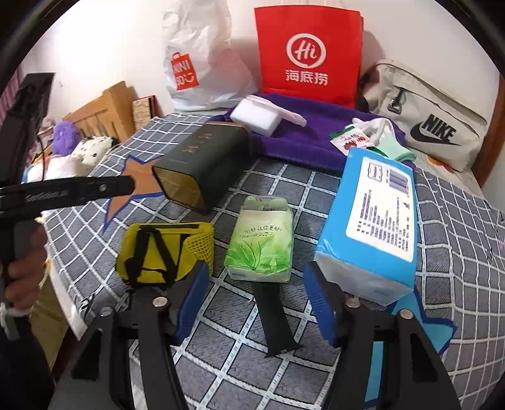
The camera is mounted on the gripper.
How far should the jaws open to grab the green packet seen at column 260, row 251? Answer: 5.5 centimeters
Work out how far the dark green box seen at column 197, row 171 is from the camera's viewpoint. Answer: 18.8 centimeters
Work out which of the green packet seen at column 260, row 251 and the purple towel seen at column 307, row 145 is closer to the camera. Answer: the green packet
